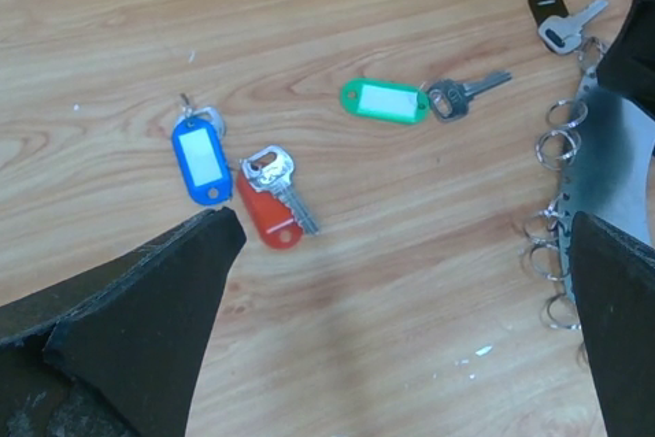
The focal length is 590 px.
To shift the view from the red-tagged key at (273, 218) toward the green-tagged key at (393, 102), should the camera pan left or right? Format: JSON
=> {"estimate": "right"}
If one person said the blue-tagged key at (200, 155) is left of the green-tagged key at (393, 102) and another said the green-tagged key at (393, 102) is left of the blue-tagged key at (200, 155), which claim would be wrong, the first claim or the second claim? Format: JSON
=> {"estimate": "the second claim"}
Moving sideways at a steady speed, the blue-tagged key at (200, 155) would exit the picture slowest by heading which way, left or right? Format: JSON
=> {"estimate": "right"}
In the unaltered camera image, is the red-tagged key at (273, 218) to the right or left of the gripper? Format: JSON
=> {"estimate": "left"}
